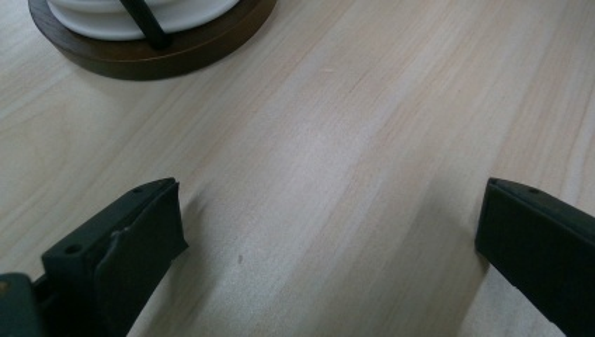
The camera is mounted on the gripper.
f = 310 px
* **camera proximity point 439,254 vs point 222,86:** Point 439,254
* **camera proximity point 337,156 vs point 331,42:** Point 337,156
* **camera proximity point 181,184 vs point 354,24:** Point 181,184
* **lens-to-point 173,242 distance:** 3.2 inches
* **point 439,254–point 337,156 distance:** 1.9 inches
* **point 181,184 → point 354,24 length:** 4.0 inches
